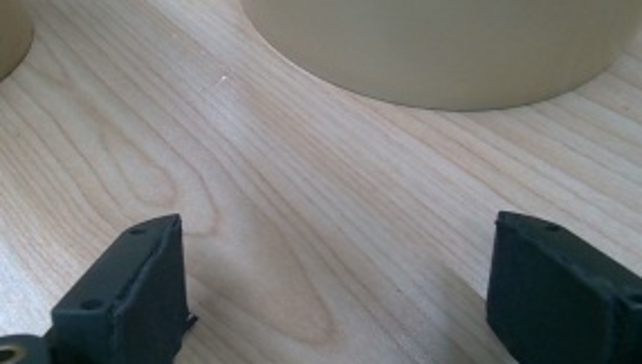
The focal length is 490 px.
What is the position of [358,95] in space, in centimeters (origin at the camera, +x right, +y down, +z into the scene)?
(1.0, -2.4, 14.1)

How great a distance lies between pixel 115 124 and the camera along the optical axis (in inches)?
5.20

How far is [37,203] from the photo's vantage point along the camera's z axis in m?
0.117

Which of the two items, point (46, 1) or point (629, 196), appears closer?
point (629, 196)

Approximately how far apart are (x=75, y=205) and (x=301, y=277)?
59mm

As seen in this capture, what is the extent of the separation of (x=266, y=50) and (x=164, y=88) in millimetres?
33

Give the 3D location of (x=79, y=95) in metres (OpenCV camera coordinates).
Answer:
(-0.069, -0.025, 0.137)

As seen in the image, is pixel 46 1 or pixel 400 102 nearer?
pixel 400 102

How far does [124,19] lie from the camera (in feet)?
0.512

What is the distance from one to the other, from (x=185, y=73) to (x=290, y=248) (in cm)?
6.5

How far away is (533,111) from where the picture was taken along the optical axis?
0.460ft

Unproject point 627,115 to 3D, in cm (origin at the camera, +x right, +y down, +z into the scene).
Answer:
(8.5, -1.8, 14.0)

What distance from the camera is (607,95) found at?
144 millimetres

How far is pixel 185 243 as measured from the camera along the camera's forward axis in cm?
11.3

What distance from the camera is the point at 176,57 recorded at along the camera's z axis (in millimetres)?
147

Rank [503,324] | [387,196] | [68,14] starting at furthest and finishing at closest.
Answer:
[68,14] → [387,196] → [503,324]

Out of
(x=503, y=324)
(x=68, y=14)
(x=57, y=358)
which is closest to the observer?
(x=57, y=358)

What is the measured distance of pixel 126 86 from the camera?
5.51 inches

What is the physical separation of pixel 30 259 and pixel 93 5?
3.60 inches

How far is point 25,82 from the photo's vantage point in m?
0.139

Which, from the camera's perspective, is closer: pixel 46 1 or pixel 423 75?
pixel 423 75

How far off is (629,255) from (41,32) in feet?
0.576
